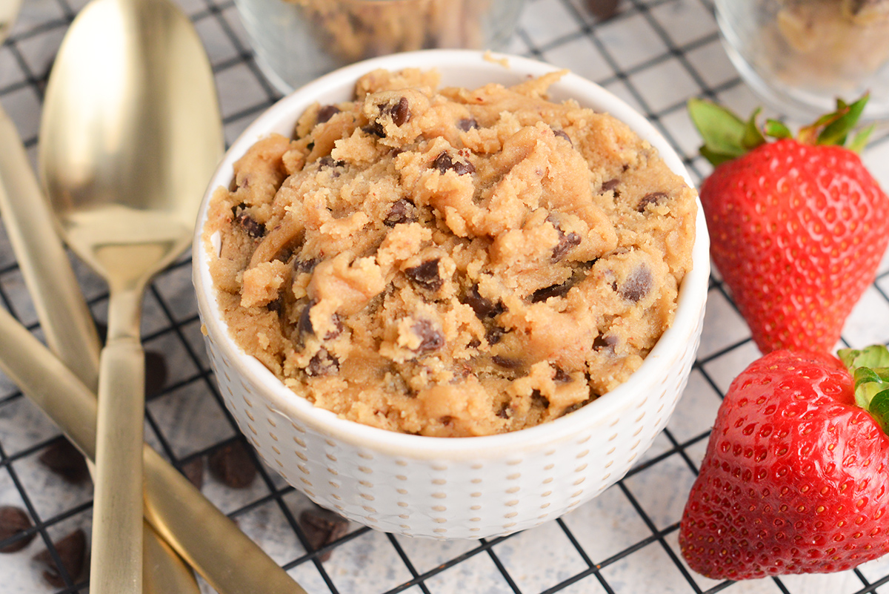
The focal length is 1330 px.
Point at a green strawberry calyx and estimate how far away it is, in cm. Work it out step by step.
Location: (752, 134)
Edges: (698, 130), (873, 127)
Apparent size = sqrt((873 - 698)**2 + (130 - 127)**2) = 175 px
True size ~ 3.8 cm
Depth = focal length * true size / apparent size = 1330 * 3.8 / 175 = 28.9 cm
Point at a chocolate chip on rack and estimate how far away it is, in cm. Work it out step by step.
Location: (67, 558)
Edges: (46, 581), (84, 534)
Apparent size = sqrt((84 - 46)**2 + (581 - 534)**2) = 60 px
True size ~ 1.2 cm
Depth = focal length * true size / apparent size = 1330 * 1.2 / 60 = 26.6 cm
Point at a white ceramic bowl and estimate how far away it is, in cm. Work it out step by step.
Location: (445, 463)
Edges: (200, 213), (616, 480)
Apparent size = sqrt((616 - 200)**2 + (480 - 213)**2) = 494 px
True size ~ 8.7 cm
Depth = focal length * true size / apparent size = 1330 * 8.7 / 494 = 23.4 cm
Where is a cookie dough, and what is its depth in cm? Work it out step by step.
Location: (449, 254)
Edges: (210, 258), (690, 247)
Apparent size = sqrt((690 - 210)**2 + (258 - 247)**2) = 480 px
True size ~ 8.4 cm
Depth = focal length * true size / apparent size = 1330 * 8.4 / 480 = 23.3 cm
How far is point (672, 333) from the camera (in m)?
0.234
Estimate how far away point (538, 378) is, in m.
0.226
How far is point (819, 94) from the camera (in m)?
0.326
